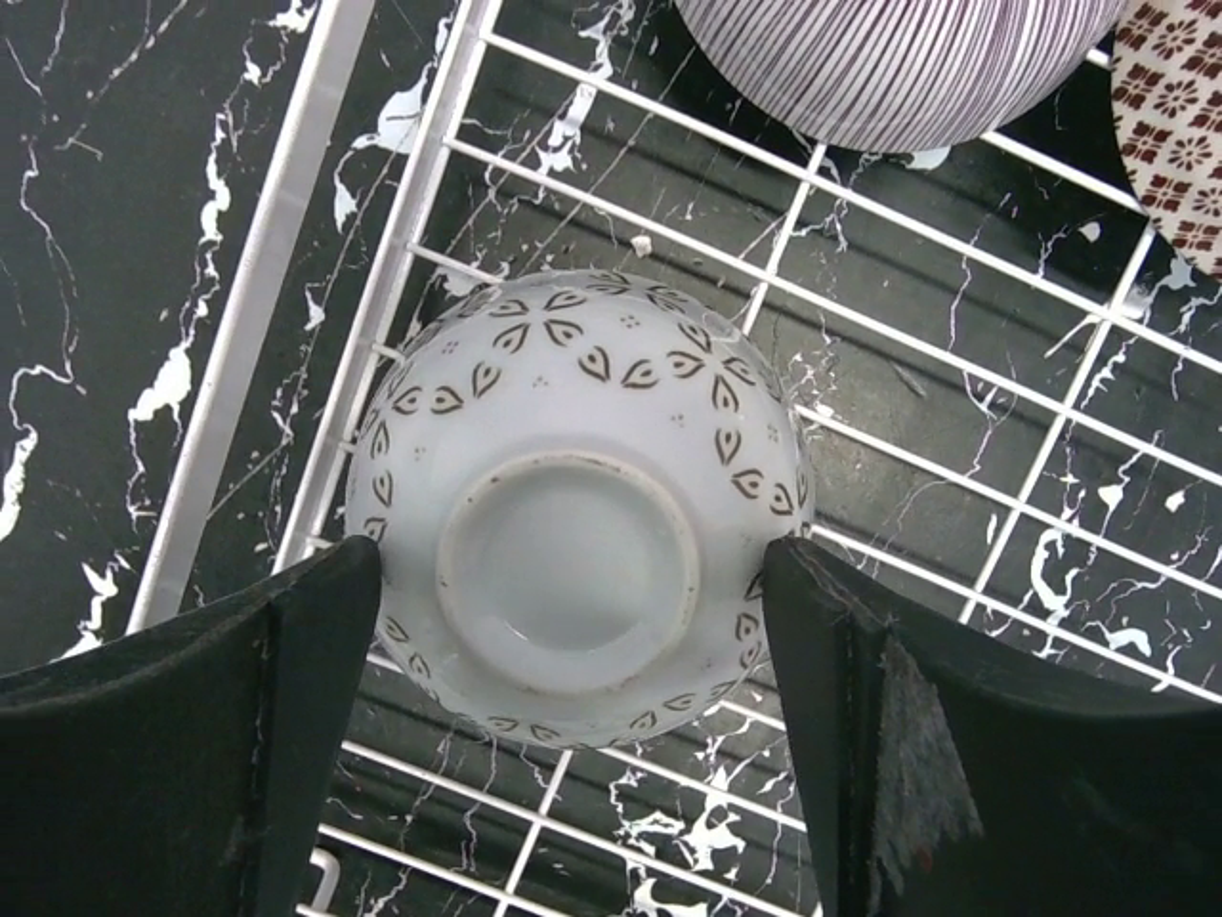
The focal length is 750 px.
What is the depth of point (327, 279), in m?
0.229
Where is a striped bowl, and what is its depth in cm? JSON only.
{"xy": [898, 58], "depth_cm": 15.4}
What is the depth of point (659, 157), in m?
0.223
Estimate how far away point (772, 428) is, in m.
0.143
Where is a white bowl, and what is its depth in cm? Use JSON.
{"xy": [573, 497], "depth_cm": 13.1}
